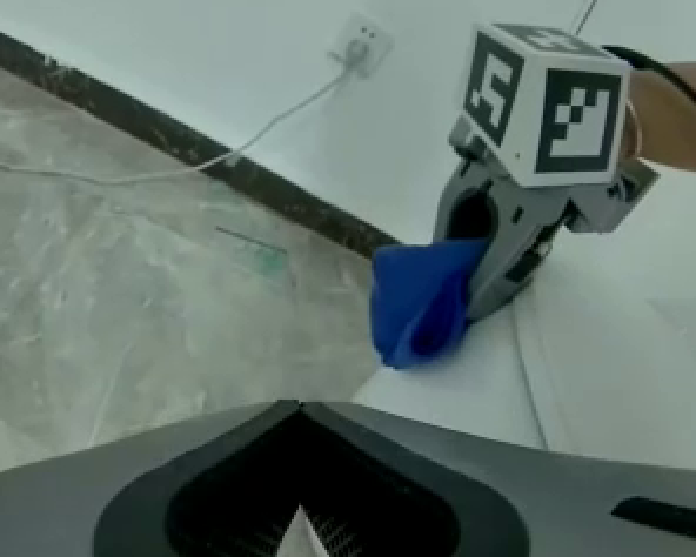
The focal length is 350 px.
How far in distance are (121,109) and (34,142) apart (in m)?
0.200

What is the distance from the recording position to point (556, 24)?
1.679 feet

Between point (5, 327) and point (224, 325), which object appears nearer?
point (5, 327)

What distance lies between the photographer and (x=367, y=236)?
0.844 m

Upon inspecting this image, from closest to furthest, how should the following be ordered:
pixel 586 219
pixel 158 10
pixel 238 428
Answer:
pixel 238 428 → pixel 586 219 → pixel 158 10

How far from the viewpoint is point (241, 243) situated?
27.09 inches

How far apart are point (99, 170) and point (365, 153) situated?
1.783ft

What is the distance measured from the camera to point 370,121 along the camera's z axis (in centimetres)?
65.7

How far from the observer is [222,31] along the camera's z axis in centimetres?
52.6

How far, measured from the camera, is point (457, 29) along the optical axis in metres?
0.533

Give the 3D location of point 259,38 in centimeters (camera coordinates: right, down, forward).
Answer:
(-14.9, -43.6, 54.0)

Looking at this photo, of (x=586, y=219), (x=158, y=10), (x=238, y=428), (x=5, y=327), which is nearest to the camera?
(x=238, y=428)

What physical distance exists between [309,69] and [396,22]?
179 millimetres

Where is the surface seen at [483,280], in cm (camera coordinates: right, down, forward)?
(9.4, 0.3, 24.6)

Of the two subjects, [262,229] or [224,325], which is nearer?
[224,325]

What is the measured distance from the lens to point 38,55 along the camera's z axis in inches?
19.67

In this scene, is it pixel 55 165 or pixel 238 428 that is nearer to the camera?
pixel 238 428

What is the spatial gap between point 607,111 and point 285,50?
1.896ft

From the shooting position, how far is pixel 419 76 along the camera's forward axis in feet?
1.950

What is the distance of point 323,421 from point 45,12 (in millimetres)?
917

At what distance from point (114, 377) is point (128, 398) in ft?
0.118

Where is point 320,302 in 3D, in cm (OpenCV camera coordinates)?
(-5.5, 4.9, 73.3)

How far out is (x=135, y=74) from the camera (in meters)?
0.567
